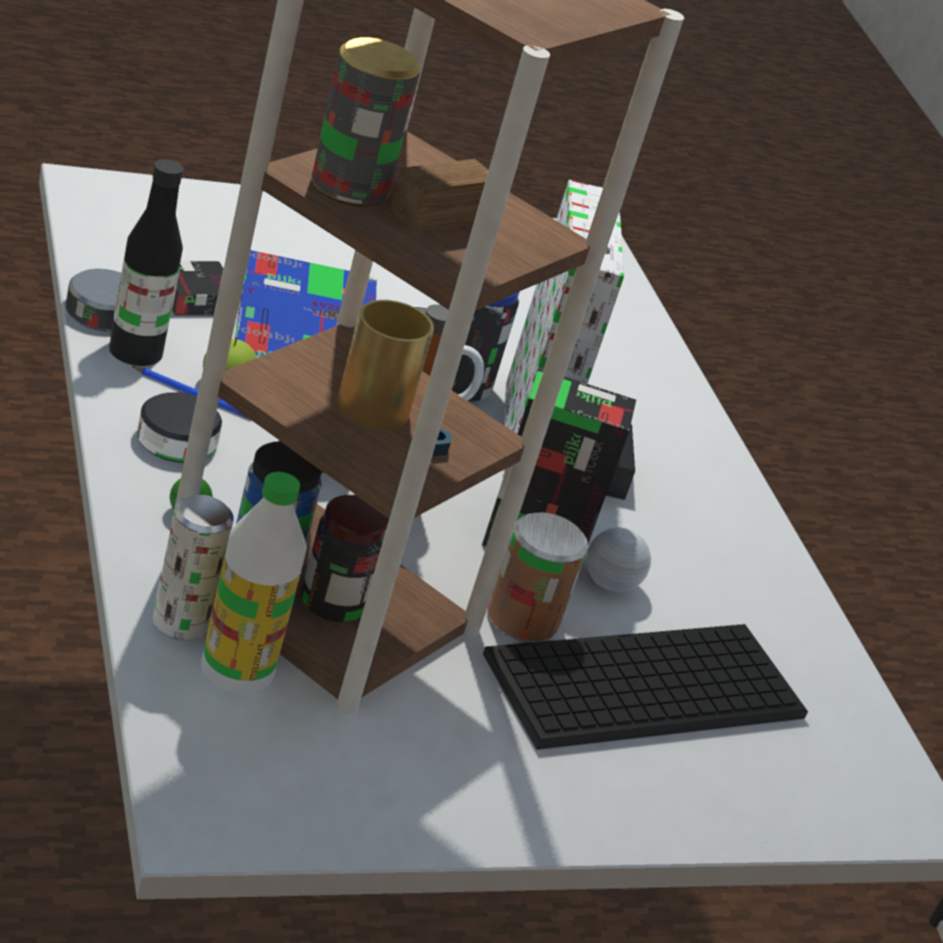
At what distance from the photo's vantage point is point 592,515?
75.64 inches

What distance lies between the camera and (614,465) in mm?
1885

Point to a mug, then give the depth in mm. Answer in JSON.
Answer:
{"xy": [385, 364], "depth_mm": 1641}

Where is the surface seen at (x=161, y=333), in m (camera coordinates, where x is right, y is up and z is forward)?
(-0.338, 0.151, 2.065)

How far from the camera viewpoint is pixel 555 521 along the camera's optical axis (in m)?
1.840

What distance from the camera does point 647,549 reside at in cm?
193.5

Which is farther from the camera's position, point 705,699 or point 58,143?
point 58,143

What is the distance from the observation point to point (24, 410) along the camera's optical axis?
3516mm

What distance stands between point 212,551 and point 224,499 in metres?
0.251

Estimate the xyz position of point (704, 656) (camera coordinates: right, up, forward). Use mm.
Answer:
(232, -184, 1885)

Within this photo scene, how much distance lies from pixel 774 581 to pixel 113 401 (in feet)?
2.409

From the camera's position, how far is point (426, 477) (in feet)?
5.376

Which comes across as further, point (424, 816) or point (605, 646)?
point (605, 646)

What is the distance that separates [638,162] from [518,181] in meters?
0.447

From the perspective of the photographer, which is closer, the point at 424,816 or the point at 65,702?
the point at 424,816

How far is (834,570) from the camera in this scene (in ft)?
12.336

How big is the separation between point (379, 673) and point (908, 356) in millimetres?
3107

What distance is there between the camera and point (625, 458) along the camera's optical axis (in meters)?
2.093

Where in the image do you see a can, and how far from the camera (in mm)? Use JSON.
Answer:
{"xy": [365, 122], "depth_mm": 1506}
